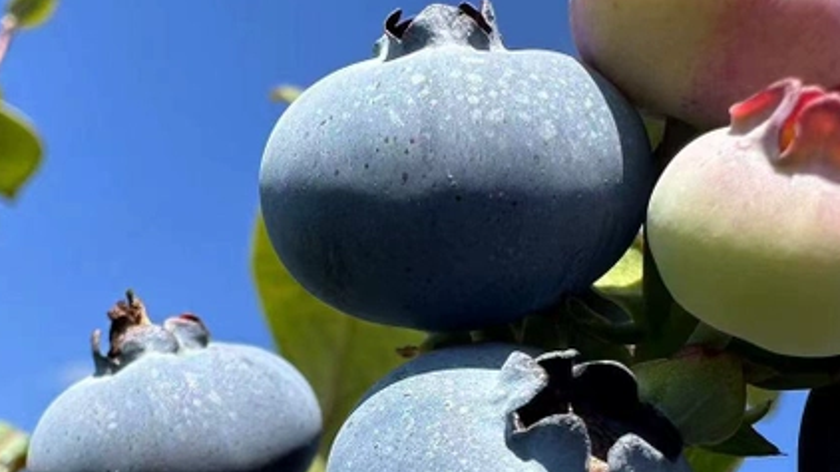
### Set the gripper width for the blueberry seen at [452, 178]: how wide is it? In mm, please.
18 millimetres

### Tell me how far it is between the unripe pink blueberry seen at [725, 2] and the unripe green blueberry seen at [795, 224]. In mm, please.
14 millimetres

